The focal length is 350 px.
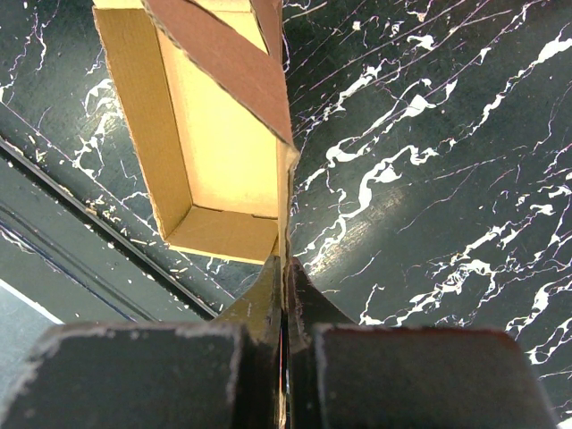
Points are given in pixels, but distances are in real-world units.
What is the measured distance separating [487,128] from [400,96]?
8.0 centimetres

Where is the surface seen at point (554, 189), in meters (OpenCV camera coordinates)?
(0.239, -0.026, 0.313)

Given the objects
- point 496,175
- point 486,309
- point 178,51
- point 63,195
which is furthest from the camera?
point 486,309

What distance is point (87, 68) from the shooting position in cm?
28.6

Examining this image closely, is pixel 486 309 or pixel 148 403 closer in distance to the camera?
pixel 148 403

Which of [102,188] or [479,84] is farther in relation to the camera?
[102,188]

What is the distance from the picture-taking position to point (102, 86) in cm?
29.2

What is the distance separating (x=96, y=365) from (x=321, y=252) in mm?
319

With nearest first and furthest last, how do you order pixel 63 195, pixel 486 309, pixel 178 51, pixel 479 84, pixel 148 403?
1. pixel 148 403
2. pixel 178 51
3. pixel 479 84
4. pixel 63 195
5. pixel 486 309

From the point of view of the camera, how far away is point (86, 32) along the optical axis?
0.276 meters

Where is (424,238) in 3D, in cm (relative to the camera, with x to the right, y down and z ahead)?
(12.9, 1.9, 33.6)

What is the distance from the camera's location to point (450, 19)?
264 mm

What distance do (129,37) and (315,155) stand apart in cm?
16.5

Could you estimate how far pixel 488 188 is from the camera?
314 millimetres

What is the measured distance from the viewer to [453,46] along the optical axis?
0.890ft

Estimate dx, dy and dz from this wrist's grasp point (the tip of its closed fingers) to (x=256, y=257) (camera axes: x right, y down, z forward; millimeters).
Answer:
(-25, 12, 133)

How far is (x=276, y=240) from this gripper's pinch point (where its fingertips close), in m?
0.150

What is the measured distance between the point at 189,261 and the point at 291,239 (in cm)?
10.9

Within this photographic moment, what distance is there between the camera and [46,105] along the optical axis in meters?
0.300

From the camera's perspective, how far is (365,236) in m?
0.337

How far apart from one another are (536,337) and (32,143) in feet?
1.278

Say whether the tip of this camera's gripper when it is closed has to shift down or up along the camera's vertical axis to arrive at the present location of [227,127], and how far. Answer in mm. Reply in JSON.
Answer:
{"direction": "up", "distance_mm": 91}

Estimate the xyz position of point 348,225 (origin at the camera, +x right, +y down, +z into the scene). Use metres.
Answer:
(0.056, 0.007, 0.333)

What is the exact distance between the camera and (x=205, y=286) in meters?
0.373

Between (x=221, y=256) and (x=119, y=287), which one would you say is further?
(x=119, y=287)

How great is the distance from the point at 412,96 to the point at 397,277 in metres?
0.173

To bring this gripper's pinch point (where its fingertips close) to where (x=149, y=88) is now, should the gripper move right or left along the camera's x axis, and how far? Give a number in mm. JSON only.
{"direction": "left", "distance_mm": 94}
